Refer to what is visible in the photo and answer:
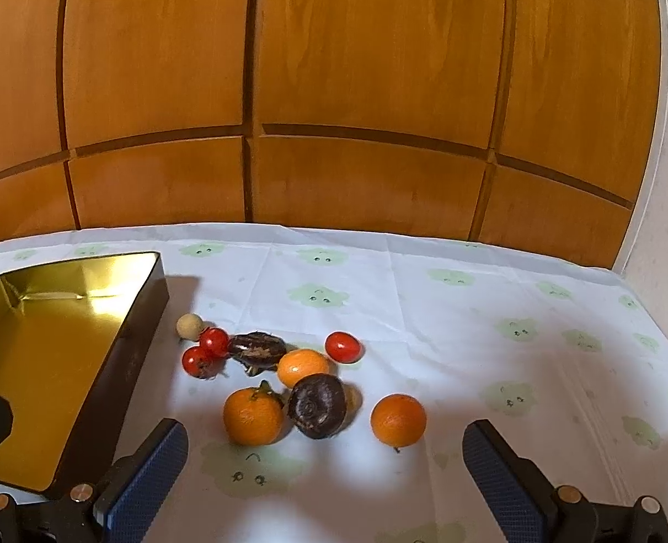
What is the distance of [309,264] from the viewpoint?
444mm

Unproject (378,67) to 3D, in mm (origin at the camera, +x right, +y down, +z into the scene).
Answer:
(69, -323, 459)

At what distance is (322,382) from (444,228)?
437 millimetres

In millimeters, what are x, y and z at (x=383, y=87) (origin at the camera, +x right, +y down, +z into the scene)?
(78, -293, 475)

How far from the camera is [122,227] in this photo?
542mm

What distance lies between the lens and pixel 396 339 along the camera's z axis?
32.9 cm

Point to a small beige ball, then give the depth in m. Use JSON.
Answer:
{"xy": [188, 325], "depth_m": 0.289}

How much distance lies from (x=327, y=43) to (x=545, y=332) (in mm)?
510

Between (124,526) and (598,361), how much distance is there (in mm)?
476

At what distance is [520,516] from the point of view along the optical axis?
0.192ft

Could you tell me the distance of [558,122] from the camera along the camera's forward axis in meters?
0.478

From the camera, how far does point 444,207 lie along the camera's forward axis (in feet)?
1.854

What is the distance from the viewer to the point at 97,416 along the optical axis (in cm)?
17.0

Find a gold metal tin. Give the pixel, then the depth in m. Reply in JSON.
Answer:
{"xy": [150, 289], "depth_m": 0.292}

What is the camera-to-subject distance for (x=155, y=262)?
31.2cm

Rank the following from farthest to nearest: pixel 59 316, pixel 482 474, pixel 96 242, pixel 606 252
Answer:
pixel 606 252 → pixel 96 242 → pixel 59 316 → pixel 482 474

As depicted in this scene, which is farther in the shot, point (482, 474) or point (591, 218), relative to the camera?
point (591, 218)

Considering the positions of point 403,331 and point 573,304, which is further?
point 573,304

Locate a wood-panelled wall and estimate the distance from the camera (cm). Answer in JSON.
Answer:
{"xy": [332, 101], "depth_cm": 48.7}

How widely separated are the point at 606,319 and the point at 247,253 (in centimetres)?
56.8
